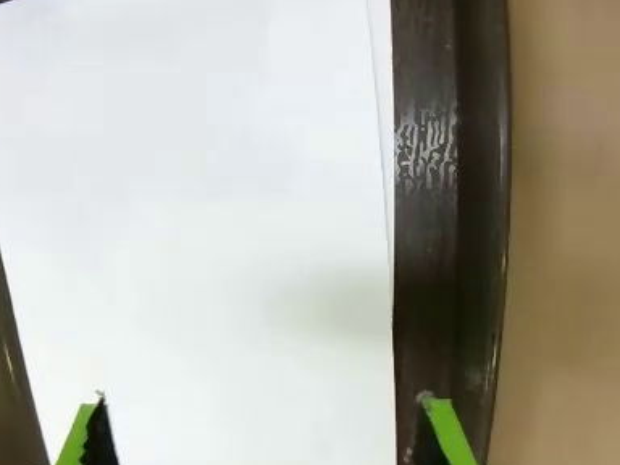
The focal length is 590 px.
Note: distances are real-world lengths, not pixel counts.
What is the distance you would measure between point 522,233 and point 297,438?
125 mm

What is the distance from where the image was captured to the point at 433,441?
0.121m

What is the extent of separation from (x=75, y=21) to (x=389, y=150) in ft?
0.478

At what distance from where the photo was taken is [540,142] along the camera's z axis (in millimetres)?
167

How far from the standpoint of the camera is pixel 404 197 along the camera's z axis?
189 mm

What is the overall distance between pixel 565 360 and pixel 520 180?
6.3 cm

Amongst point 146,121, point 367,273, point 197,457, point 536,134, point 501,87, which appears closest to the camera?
point 501,87

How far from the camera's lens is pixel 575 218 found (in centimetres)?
16.8

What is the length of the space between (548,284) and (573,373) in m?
0.033

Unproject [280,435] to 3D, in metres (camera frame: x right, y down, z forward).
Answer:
(-0.012, 0.086, 0.237)

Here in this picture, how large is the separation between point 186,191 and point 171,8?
7.1 centimetres

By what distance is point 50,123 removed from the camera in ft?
0.803

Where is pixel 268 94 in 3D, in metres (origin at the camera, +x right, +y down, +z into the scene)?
(-0.014, -0.048, 0.198)

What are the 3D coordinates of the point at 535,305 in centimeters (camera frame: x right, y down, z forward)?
(7.4, 2.4, 18.1)

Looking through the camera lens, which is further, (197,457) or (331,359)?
(197,457)

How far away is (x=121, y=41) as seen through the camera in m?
0.218

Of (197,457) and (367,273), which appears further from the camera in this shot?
(197,457)

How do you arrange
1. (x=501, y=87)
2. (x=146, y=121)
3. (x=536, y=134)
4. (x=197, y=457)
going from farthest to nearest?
(x=197, y=457)
(x=146, y=121)
(x=536, y=134)
(x=501, y=87)

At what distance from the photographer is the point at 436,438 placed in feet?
0.389

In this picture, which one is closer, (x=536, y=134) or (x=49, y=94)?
(x=536, y=134)

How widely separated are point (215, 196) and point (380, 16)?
90 millimetres

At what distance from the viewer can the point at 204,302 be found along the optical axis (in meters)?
0.234

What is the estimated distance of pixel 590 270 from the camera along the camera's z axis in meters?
0.170
